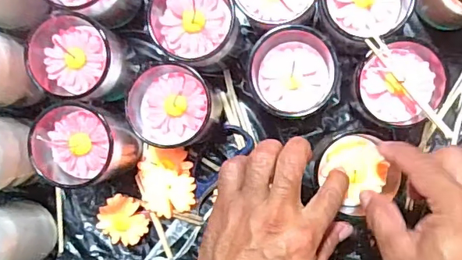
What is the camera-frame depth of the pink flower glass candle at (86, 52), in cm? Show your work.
Edge pixels: (25, 65), (134, 65)
Real size across the line of sight ≈ 9.9 cm
Size in pixels = 134 - 25 = 109 px
Focal length ≈ 480 px
Distance from the camera = focal length · real size / size in pixels = 480 · 9.9 / 109 = 43.6 cm
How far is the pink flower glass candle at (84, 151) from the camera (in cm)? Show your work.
Edge pixels: (28, 146), (142, 146)
Real size across the line of sight ≈ 10.4 cm
Size in pixels = 142 - 28 = 114 px
Distance from the camera = focal length · real size / size in pixels = 480 · 10.4 / 114 = 43.8 cm
